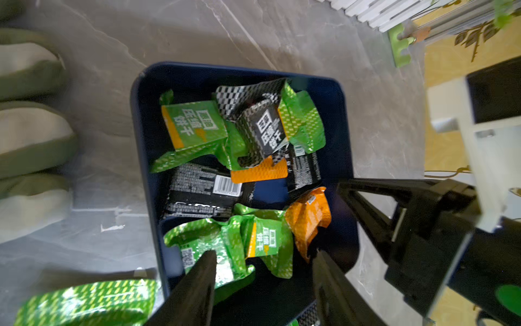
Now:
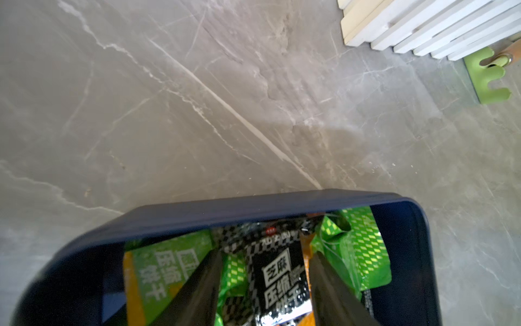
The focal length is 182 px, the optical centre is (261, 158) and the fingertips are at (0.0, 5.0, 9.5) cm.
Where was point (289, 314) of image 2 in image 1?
[277, 146]
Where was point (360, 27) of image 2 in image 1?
out of view
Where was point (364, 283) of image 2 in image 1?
[310, 144]
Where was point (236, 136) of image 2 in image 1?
[242, 43]
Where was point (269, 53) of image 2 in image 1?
out of view
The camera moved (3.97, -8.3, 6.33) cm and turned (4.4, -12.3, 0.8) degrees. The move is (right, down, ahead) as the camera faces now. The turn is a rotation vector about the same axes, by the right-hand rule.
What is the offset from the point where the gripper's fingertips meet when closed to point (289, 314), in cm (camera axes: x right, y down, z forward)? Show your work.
Same point in image 1: (277, 146)
Lens distortion: small
Corrected for the turn = (277, 146) rotated by (-4.4, 12.3, -0.8) degrees = (318, 159)
Parallax in y = 159 - 314 = -155 px
Pixels from centre = 159 - 158 = 1 px
Depth = (focal length × move down - pixels from centre × move ahead) / parallax = (182 × (-8.3) - 1 × 6.33) / (-155) = (-1510.6 - 6.33) / (-155) = -1516.93 / (-155) = 9.8 cm
Right of the camera ≈ 1.5 cm
Down from the camera ≈ 7.9 cm
From the fingertips = (right, down, depth) - fingertips = (1.5, 7.9, 9.8) - (0.0, 5.0, 9.5) = (1.5, 2.9, 0.3) cm
Would closing now pinch that exact spot? no
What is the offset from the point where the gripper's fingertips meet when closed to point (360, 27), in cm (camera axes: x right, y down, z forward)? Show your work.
Same point in image 1: out of view, so can't triangulate
Depth ≈ 16.9 cm
Right of the camera ≈ 9.2 cm
Down from the camera ≈ -11.4 cm
From the fingertips = (right, down, depth) - fingertips = (9.2, -11.4, 16.9) - (0.0, 5.0, 9.5) = (9.2, -16.4, 7.4) cm
Would closing now pinch that exact spot? no
